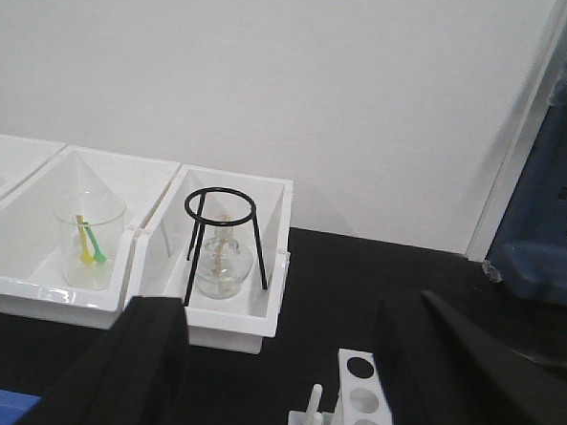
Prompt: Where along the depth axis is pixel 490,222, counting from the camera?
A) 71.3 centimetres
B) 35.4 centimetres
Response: A)

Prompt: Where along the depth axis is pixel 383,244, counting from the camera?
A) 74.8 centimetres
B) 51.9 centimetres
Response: A)

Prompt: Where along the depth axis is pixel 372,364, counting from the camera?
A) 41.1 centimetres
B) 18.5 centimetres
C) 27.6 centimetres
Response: A)

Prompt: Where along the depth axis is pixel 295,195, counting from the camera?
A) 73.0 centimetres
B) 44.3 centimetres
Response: A)

